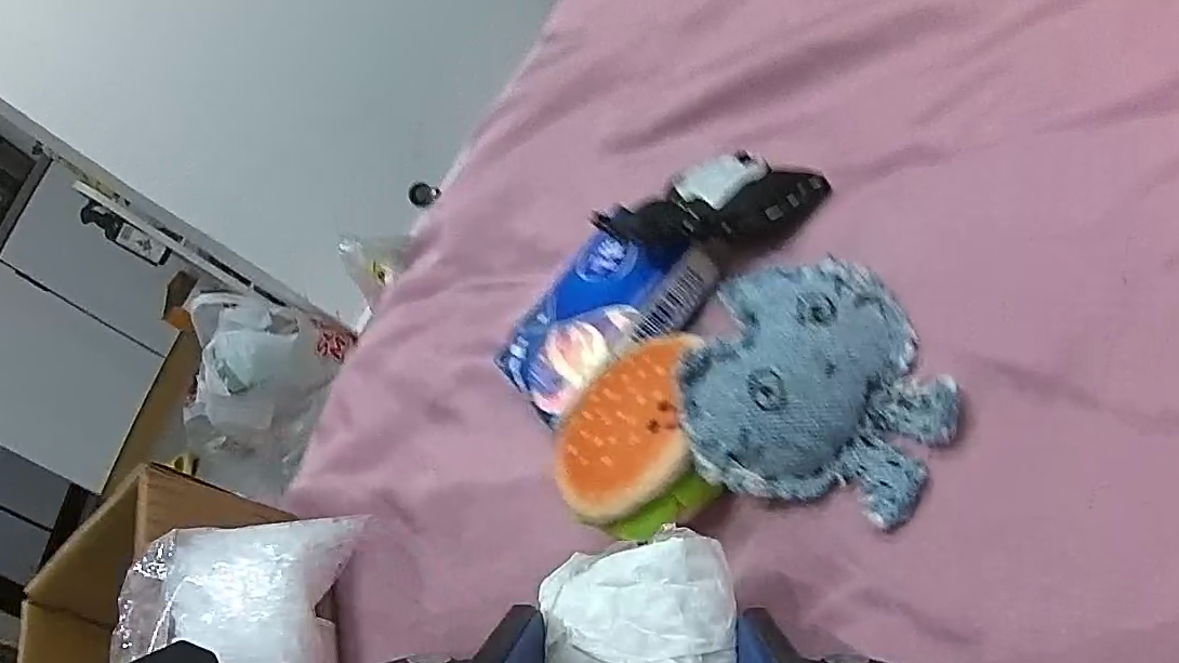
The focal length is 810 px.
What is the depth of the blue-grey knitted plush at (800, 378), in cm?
19.7
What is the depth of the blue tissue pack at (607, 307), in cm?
26.1
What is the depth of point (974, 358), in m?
0.182
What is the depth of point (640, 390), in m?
0.216
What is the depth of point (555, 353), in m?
0.256
